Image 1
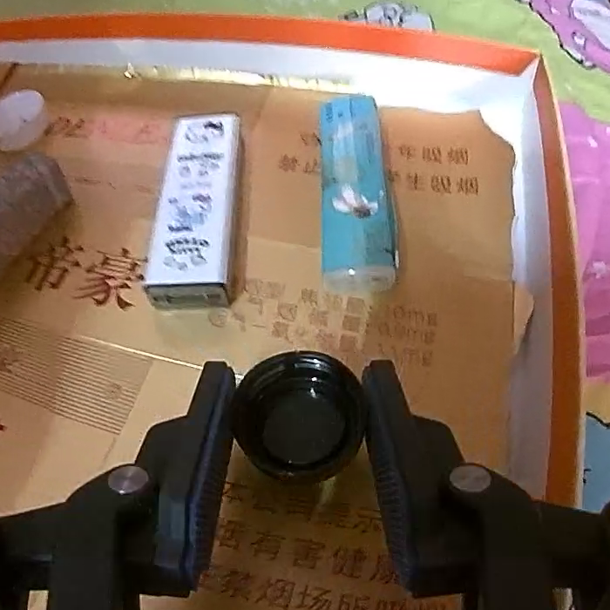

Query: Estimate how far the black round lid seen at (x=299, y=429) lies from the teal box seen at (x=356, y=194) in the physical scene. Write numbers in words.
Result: Eight centimetres
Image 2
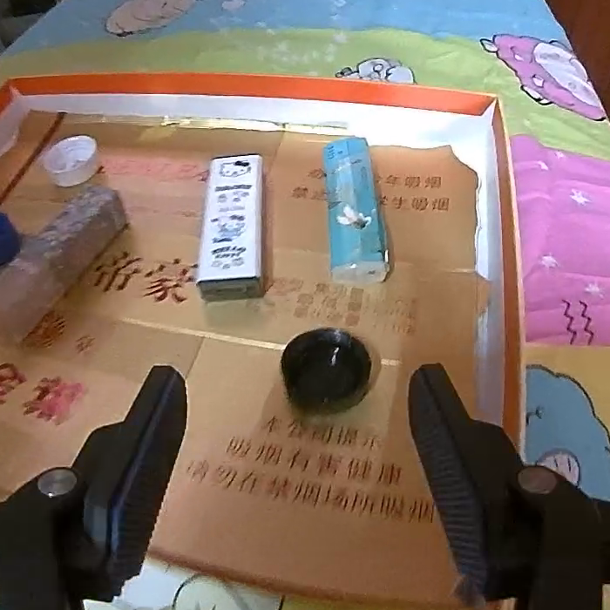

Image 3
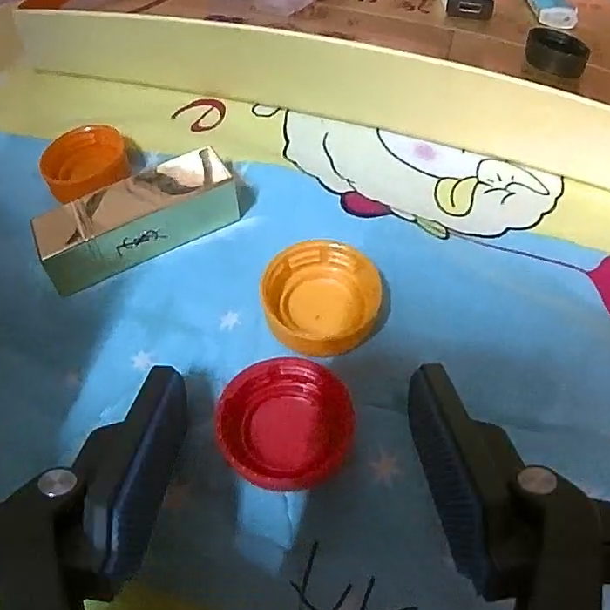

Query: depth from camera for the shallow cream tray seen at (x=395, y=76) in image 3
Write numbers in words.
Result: Seventeen centimetres
